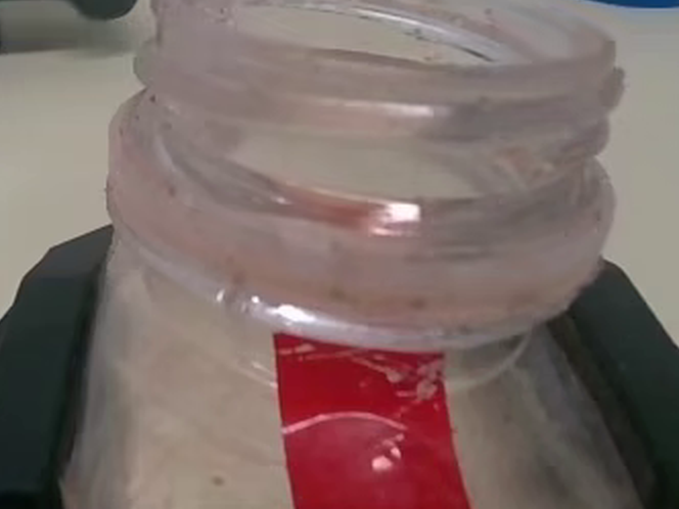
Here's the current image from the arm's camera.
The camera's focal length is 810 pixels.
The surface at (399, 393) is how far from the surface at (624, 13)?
57.3 centimetres
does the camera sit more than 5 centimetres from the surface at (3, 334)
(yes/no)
yes
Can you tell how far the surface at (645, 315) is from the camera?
7.7 centimetres
